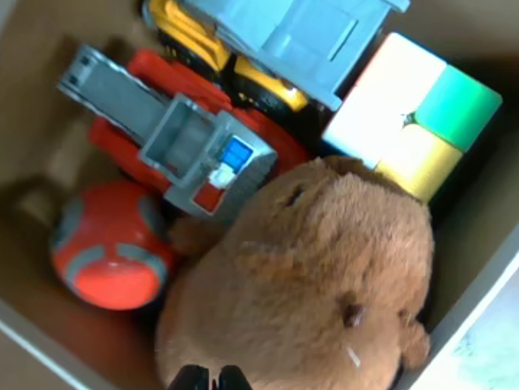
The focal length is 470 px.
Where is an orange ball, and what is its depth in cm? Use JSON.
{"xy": [111, 252], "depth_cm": 19.1}
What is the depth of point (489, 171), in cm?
18.7
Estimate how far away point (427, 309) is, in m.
0.160
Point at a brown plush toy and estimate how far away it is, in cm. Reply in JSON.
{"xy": [294, 302], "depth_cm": 13.4}
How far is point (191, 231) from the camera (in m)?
0.180
